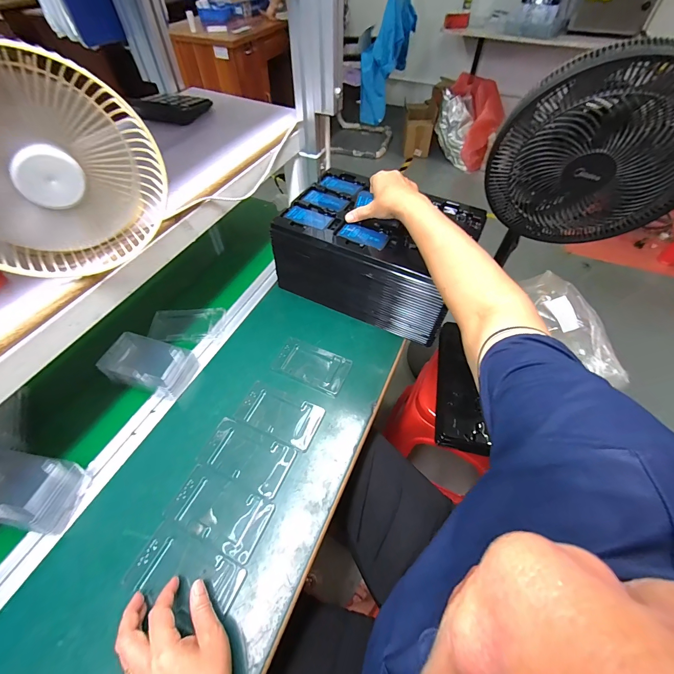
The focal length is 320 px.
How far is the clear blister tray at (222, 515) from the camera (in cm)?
42.8
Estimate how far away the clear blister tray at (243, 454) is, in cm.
47.0
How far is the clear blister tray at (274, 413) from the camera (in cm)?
51.0
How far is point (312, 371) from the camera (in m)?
0.56
